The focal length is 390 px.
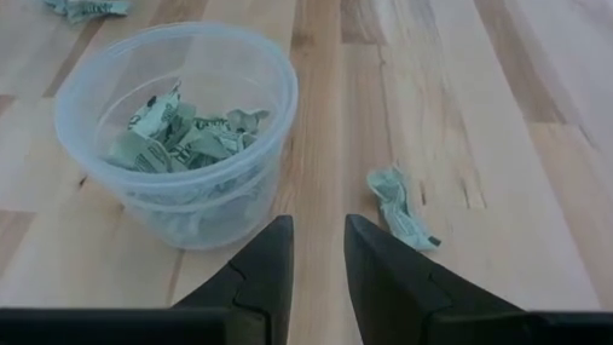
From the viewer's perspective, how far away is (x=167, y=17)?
1.181 ft

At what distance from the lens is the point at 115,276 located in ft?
0.67

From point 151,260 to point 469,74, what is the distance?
274 millimetres

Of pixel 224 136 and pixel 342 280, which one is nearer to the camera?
pixel 224 136

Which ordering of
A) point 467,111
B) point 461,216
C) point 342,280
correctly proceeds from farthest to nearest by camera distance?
1. point 467,111
2. point 461,216
3. point 342,280

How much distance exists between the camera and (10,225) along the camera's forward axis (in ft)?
0.72

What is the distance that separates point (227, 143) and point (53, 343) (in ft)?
0.49

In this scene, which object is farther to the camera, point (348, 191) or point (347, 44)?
point (347, 44)

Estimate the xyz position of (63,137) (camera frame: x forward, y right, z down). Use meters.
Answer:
(0.152, -0.098, -0.014)

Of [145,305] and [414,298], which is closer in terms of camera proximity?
[414,298]

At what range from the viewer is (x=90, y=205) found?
23.1 cm

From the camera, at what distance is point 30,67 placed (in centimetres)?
30.8

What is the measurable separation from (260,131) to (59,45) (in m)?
0.25

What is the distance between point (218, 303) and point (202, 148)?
0.421 ft

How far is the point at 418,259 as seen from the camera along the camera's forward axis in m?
0.08

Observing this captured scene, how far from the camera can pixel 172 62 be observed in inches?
8.19

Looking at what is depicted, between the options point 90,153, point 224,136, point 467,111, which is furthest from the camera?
point 467,111

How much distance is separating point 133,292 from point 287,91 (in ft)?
0.43

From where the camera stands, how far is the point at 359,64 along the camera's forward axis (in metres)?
0.33

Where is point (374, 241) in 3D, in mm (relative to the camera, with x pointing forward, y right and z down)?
(89, 15, 15)

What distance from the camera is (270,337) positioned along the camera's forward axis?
2.39 inches

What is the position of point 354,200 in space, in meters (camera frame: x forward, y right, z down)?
(0.243, 0.029, 0.017)

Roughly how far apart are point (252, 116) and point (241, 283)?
14.0cm
